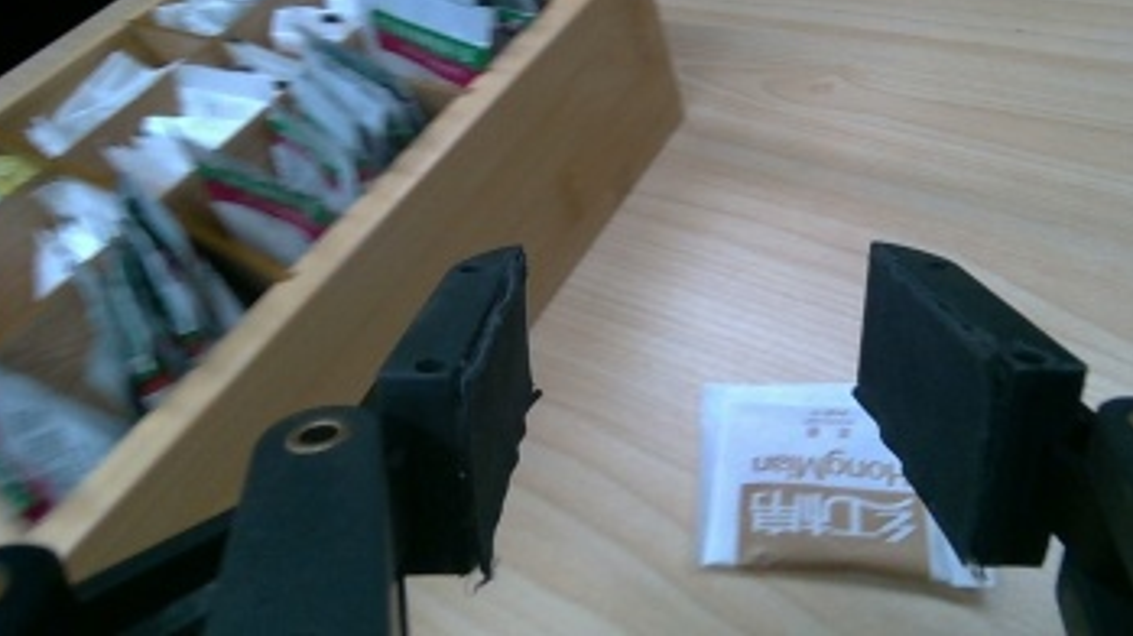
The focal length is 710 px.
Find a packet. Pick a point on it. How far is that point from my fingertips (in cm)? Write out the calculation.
Where the fingertips would meet: at (694, 287), depth ≈ 11.2 cm
Packet: at (809, 498), depth ≈ 17.2 cm
Forward = object depth − fingertip depth = 17.2 − 11.2 = 6.0 cm
Right of the fingertips ≈ 3.3 cm
Down from the fingertips ≈ 5.5 cm
Distance = √(forward² + right² + down²) = √(6.0² + 3.3² + 5.5²) = 8.8 cm
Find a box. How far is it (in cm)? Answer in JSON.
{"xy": [527, 157], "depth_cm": 21.3}
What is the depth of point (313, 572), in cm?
5.1
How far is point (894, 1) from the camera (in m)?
0.30
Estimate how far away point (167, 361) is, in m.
0.15
